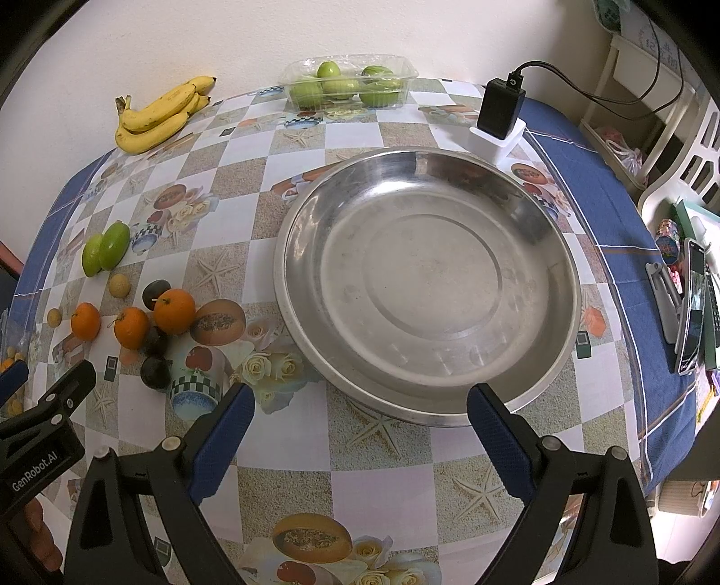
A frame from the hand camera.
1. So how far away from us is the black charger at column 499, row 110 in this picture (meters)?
The camera is 0.212 meters from the black charger at column 499, row 110.
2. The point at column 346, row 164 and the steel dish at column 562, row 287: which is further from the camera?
That's the point at column 346, row 164.
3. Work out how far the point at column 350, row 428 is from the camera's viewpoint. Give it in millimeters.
The camera is 169 millimeters from the point at column 350, row 428.
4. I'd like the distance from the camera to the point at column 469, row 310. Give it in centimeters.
Roughly 19.8 centimeters from the viewpoint.
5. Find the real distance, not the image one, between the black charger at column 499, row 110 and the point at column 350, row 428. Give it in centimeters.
About 33.6 centimeters.
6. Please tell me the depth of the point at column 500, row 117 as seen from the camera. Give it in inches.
Roughly 8.6 inches from the viewpoint.
